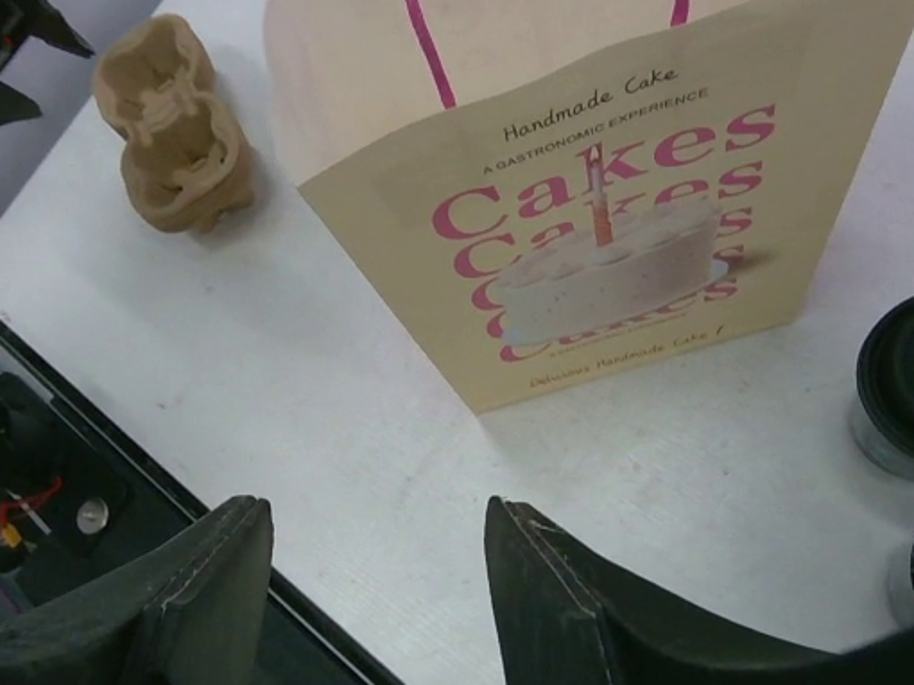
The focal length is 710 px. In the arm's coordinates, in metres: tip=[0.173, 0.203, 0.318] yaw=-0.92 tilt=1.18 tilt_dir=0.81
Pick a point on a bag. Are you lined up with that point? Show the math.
Bag: at (585, 164)
Where the gripper would land if lowered straight down: (551, 551)
Offset right in the image ~ 0.047 m
Offset up in the image ~ 0.133 m
Image right, in the arm's axes = (cos(yaw), sin(yaw)) = (cos(-0.92), sin(-0.92)) = (0.606, -0.796)
Image up, in the arm's axes = (-sin(yaw), cos(yaw)) = (0.796, 0.606)
Move = offset right * image right + offset up * image up = 0.047 * (0.606, -0.796) + 0.133 * (0.796, 0.606) = (0.134, 0.043) m
Goal = tip + move = (0.173, 0.203) + (0.134, 0.043) = (0.307, 0.246) m
Distance to move = sqrt(0.134**2 + 0.043**2) = 0.141 m
Lined up (within 0.02 m)? 0.141 >= 0.02, so no
